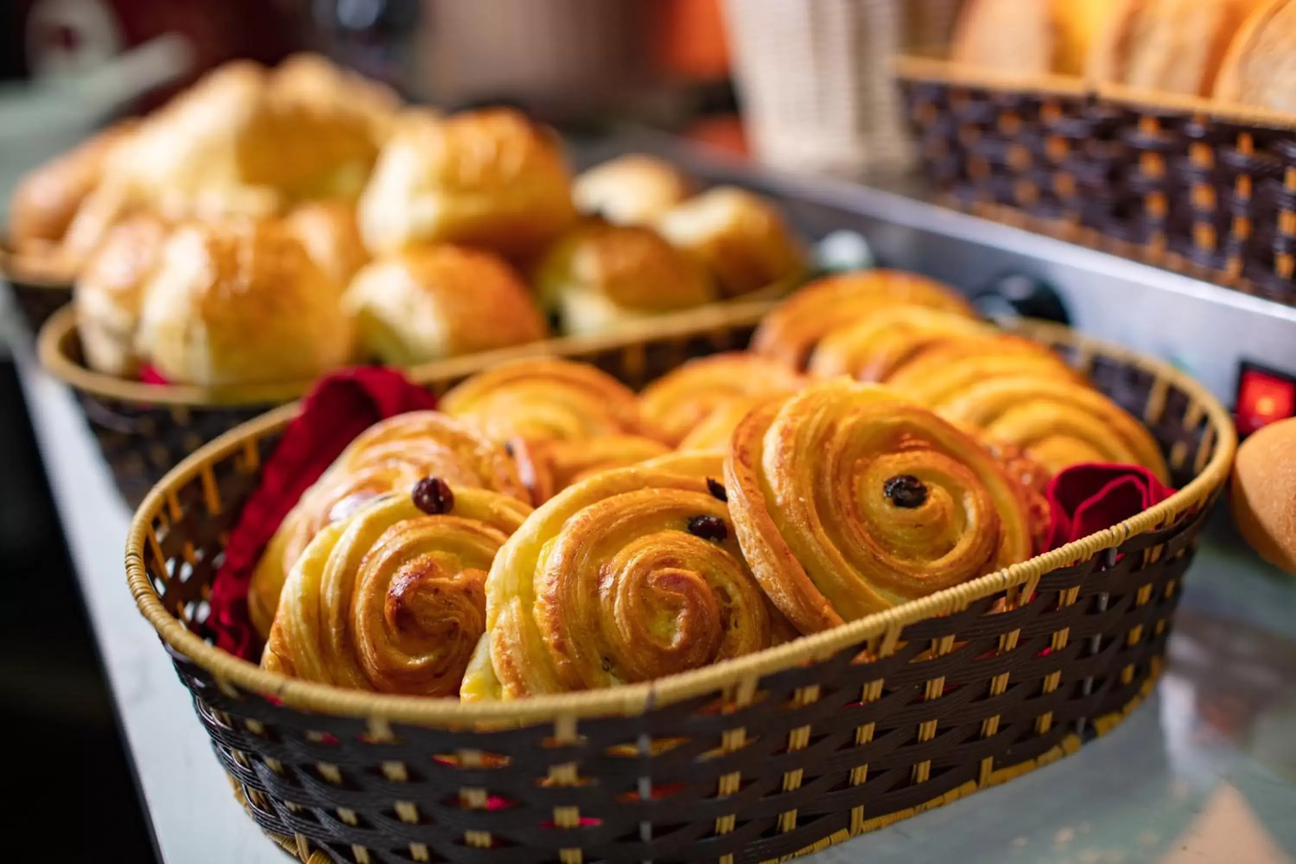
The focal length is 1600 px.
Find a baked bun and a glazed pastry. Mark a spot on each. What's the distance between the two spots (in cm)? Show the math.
Baked bun: at (240, 307), depth ≈ 67.7 cm
Glazed pastry: at (616, 588), depth ≈ 47.5 cm
Gap across the image ≈ 19.1 cm
Depth gap = 67.7 - 47.5 = 20.2 cm
Straight-line distance = √(gap across the image² + depth gap²) = √(19.1² + 20.2²) = 27.8 cm
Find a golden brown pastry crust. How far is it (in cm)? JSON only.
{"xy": [859, 508], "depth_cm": 50.2}
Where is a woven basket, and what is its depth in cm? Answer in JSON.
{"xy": [204, 415], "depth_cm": 66.9}
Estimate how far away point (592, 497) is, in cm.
49.6
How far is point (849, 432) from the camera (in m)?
0.509
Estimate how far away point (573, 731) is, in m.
0.439
